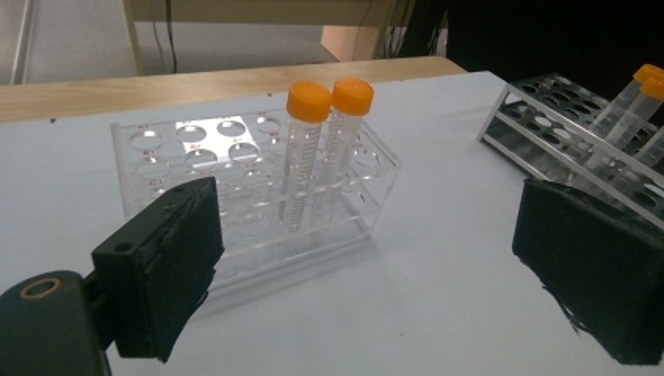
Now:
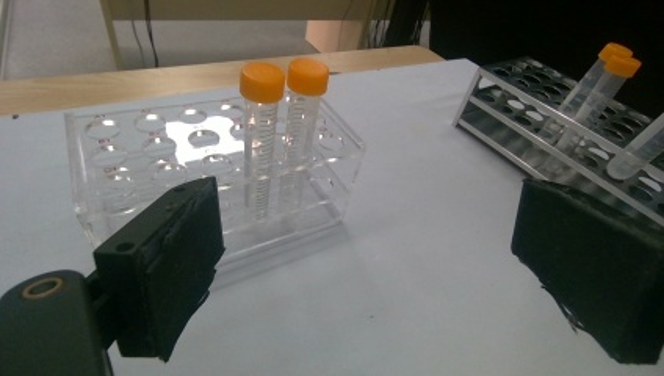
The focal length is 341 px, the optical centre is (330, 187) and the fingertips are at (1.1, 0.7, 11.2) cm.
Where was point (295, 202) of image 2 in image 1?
[327, 218]
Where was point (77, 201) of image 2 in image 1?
[126, 211]
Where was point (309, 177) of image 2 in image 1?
[341, 192]
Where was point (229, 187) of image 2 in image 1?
[268, 202]
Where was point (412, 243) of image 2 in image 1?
[439, 260]
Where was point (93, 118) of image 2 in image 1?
[136, 129]
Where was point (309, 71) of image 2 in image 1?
[353, 91]
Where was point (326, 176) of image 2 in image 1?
[357, 191]
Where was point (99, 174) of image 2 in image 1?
[145, 186]
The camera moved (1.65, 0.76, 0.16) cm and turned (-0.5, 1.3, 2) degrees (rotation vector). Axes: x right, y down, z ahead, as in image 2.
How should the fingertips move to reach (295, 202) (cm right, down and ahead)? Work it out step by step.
Same point in image 1: (327, 218)
Lens distortion: small
Without the rotation = (327, 218) rotated by (0.5, -1.3, -2) degrees = (320, 215)
Disparity in x = 320 - 295 = 25 px
Pixels from centre = 320 - 330 = -10 px
Depth = (focal length · move right - pixels from centre · move ahead) / disparity = (341 · 1.65 - (-10) · 0.16) / 25 = (562.65 - (-1.6)) / 25 = 564.25 / 25 = 22.6 cm
Right of the camera = (x - centre x) · depth / focal length = (295 - 330) · 22.6 / 341 = -2.3 cm
Down from the camera = (y - centre y) · depth / focal length = (202 - 187) · 22.6 / 341 = 1.0 cm
Offset = (right, down, depth) - fingertips = (-2.3, 1.0, 22.6) - (1.1, 0.7, 11.2) = (-3.4, 0.3, 11.4) cm
Would the fingertips close on that exact spot? no
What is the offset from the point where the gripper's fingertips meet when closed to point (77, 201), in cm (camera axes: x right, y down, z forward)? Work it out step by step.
Same point in image 1: (126, 211)
Lens distortion: small
Without the rotation = (126, 211) rotated by (0.5, -1.3, -2) degrees = (116, 216)
Disparity in x = 116 - 77 = 39 px
Pixels from centre = 116 - 330 = -214 px
Depth = (focal length · move right - pixels from centre · move ahead) / disparity = (341 · 1.65 - (-214) · 0.16) / 39 = (562.65 - (-34.24)) / 39 = 596.89 / 39 = 15.3 cm
Right of the camera ≈ -11.5 cm
Down from the camera ≈ 0.6 cm
Offset = (right, down, depth) - fingertips = (-11.5, 0.6, 15.3) - (1.1, 0.7, 11.2) = (-12.6, -0.1, 4.1) cm
Would the fingertips close on that exact spot? no
